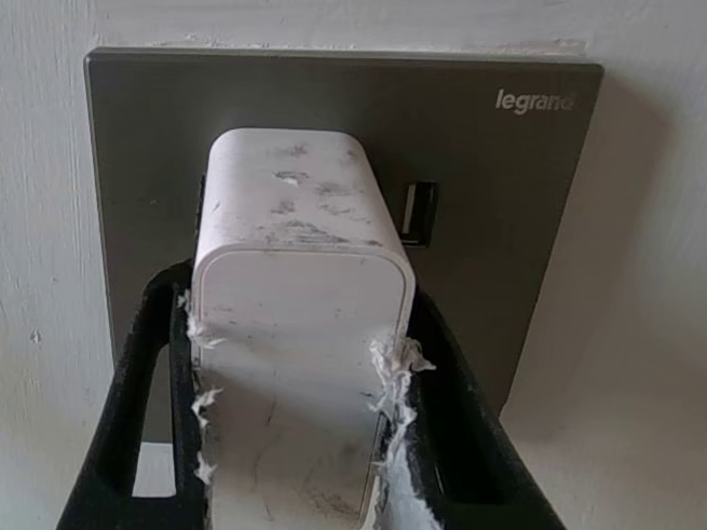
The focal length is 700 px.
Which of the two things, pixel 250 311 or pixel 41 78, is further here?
pixel 41 78

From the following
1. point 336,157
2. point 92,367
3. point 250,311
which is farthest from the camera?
point 92,367

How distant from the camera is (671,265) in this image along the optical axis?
0.169 metres

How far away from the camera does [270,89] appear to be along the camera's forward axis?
13.1 centimetres

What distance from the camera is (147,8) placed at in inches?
5.18

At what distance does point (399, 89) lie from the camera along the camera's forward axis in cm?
13.3

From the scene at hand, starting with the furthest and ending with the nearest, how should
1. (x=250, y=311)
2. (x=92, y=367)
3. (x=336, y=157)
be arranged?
(x=92, y=367) → (x=336, y=157) → (x=250, y=311)

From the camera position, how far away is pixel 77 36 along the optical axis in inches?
5.21

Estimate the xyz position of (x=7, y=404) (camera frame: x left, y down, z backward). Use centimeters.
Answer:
(9.3, 3.7, -17.1)

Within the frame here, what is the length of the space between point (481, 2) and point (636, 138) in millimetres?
43

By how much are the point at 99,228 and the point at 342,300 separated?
65mm

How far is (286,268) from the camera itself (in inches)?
3.82

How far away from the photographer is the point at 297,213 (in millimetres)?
105

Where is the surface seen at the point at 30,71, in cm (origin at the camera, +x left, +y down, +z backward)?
(6.5, -4.0, -13.4)

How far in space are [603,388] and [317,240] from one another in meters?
0.113

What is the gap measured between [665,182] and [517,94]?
4.5 cm

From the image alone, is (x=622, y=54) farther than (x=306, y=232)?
Yes

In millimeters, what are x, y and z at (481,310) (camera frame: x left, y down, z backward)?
(-26, 10, -157)

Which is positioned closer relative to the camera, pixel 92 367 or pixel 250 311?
pixel 250 311

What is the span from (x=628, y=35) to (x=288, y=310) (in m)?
0.088

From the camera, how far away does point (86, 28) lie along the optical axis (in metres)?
0.132

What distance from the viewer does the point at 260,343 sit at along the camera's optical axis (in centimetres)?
10.0

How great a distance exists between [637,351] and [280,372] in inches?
4.28
